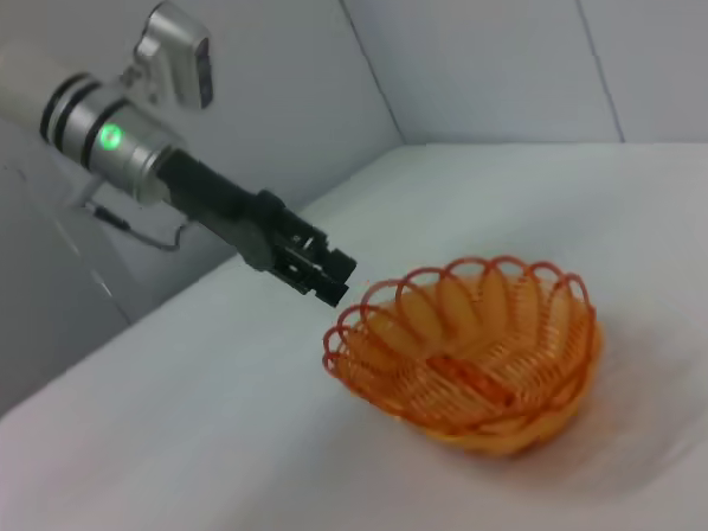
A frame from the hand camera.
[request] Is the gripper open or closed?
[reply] The dark gripper's fingers look closed, or nearly so.
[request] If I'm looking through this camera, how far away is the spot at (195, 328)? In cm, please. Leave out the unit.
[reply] 73.9
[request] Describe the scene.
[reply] A woven orange basket with a looped rim sits on a white surface, with a reddish-orange item inside it. A robot arm with a dark gripper and a glowing green light reaches in from the upper left. Plain grey and white panels stand behind.
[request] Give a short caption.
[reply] Robot arm reaching toward a woven basket
